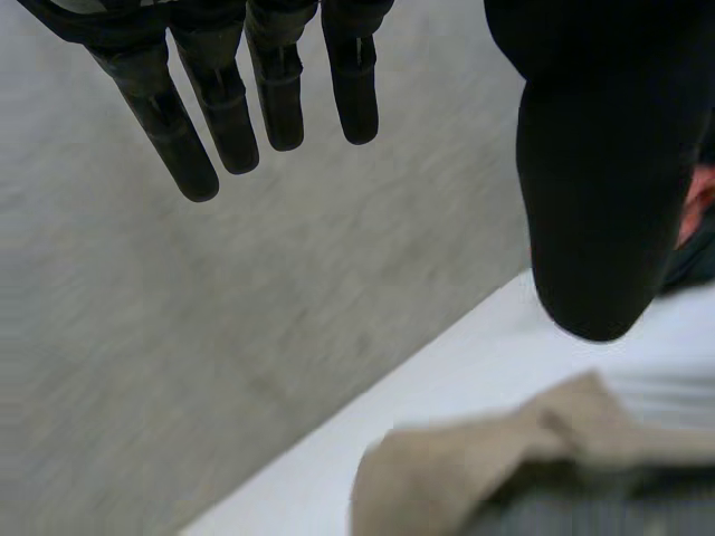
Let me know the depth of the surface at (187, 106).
Around 0.682 metres.
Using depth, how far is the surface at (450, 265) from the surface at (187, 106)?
Approximately 0.554 metres.
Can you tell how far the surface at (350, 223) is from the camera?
It's 0.789 metres away.
